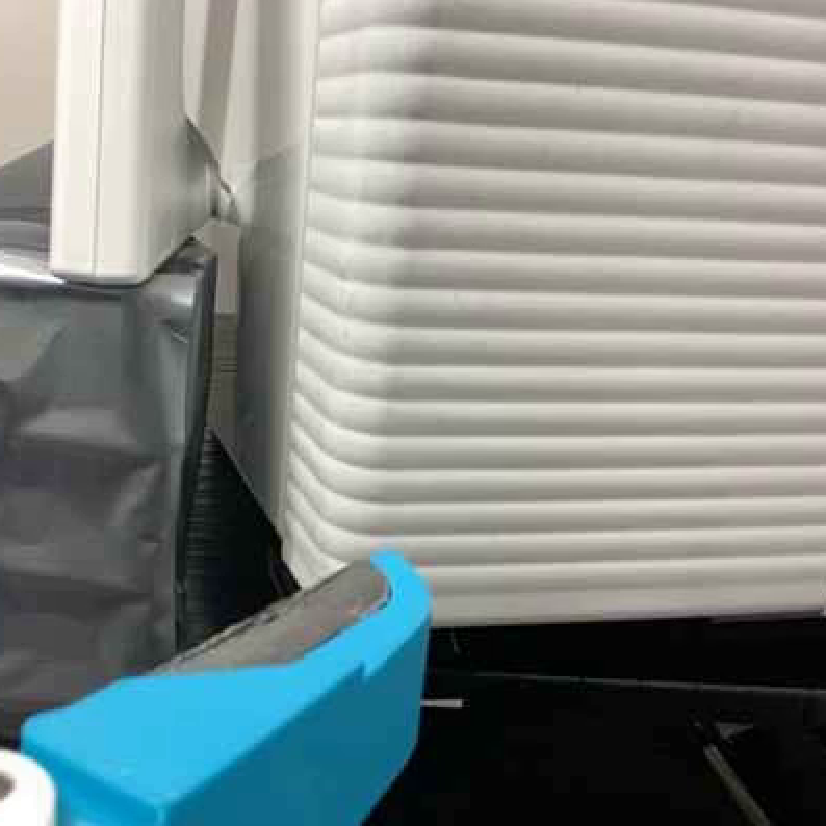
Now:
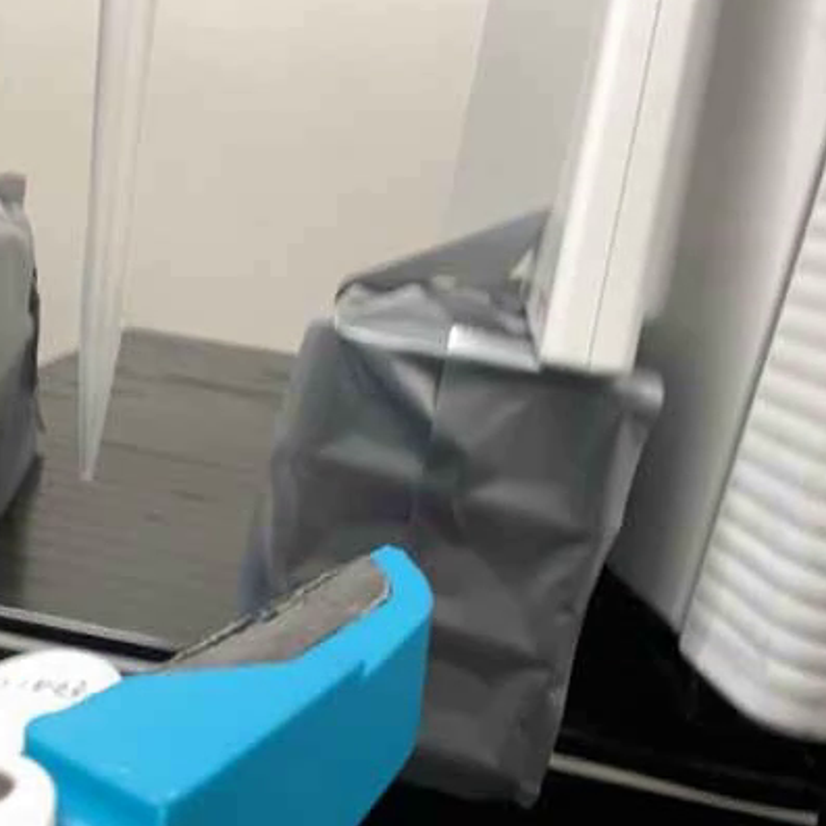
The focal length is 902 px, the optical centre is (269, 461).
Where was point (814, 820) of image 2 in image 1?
[460, 703]
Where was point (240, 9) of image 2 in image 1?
out of view
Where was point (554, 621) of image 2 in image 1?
[141, 550]
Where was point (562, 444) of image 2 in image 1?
[105, 363]
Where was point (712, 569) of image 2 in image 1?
[291, 473]
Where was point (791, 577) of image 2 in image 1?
[334, 472]
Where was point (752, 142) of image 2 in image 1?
[283, 23]
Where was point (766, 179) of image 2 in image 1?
[290, 61]
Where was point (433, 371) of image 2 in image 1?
out of view
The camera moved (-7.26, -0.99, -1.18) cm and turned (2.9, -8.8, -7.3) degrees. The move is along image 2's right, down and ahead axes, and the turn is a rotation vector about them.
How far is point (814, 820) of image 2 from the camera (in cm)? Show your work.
Match in image 1: (460, 703)
Lens distortion: too large to triangulate
Estimated depth ≈ 26.7 cm
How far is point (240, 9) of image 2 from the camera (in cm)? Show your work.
Match in image 1: out of view, so can't triangulate
Estimated depth ≈ 80.1 cm
